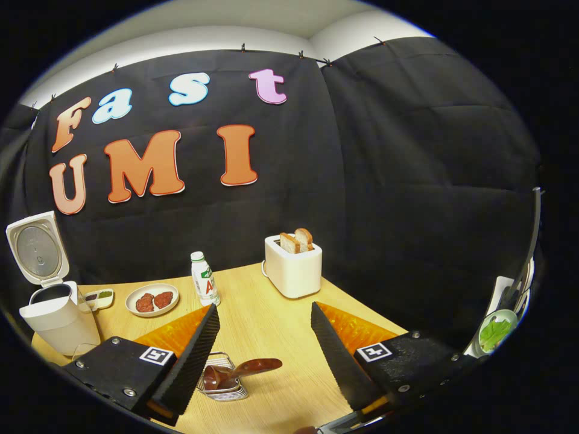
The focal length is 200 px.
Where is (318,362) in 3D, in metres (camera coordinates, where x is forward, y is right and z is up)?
(0.273, 0.071, -0.321)

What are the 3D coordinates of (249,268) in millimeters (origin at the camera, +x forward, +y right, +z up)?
(742, -155, -236)

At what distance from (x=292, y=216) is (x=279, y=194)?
0.450 feet

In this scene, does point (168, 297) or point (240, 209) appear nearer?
point (168, 297)

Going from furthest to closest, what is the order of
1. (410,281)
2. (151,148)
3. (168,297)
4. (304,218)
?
(304,218)
(410,281)
(151,148)
(168,297)

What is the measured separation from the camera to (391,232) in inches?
31.27

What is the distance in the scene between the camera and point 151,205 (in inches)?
26.11

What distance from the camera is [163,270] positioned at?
2.371ft

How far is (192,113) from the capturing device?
26.14 inches

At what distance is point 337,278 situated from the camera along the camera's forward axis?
1.124m

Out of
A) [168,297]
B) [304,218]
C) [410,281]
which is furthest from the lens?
[304,218]

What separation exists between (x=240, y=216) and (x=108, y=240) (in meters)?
0.664

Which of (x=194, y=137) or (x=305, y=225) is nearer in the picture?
(x=194, y=137)

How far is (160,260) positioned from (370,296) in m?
1.072

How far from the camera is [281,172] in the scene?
878 mm

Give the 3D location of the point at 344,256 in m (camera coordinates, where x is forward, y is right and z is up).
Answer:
(1.069, 0.321, -0.255)

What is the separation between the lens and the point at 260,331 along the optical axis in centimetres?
38.1

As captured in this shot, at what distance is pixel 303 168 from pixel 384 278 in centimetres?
73.3

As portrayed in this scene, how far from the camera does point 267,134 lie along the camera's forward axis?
0.822m

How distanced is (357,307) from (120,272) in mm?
1011

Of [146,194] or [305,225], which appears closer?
[146,194]

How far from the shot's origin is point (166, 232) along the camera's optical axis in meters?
0.707

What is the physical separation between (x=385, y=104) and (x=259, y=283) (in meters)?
1.016
